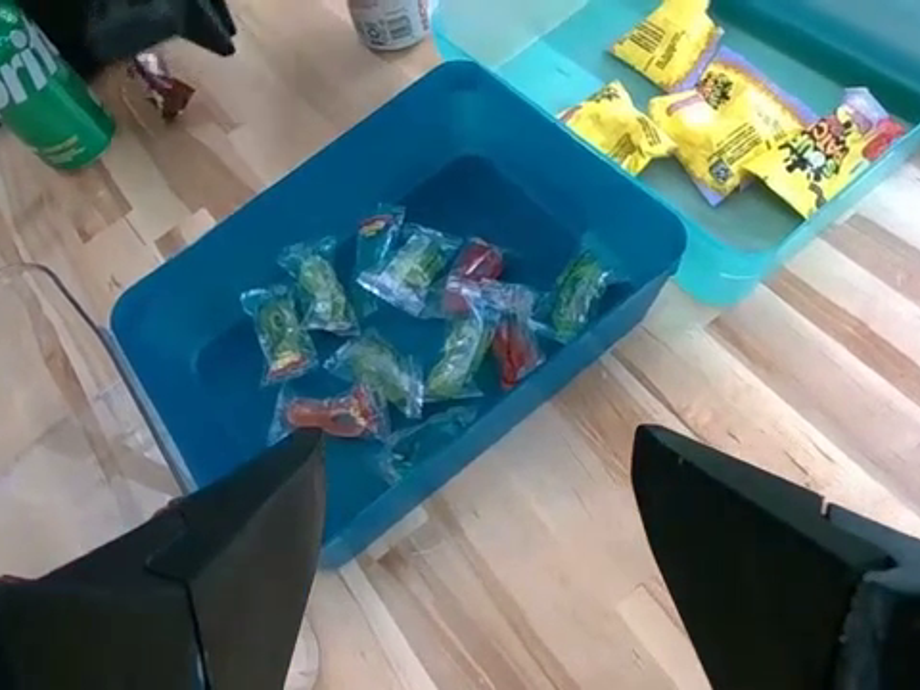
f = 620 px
**How far is it, along the gripper's heading, from the fingertips to the yellow candy packet seen at (606,121)?
(A) 656 millimetres
(B) 315 millimetres**
B

**Where does the teal bin seen at (913,48) sit laterally compared with the fingertips?
(A) right by 255 millimetres
(B) left by 255 millimetres**
A

**By how much should the gripper move forward to bring its tips level with the teal bin seen at (913,48)?
(A) 102 millimetres
(B) 143 millimetres
(C) 280 millimetres
(D) 200 millimetres**
C

**Is the gripper currently to the right of the yellow candy packet seen at (606,121), so that it must move left?
(A) Yes
(B) No**
B

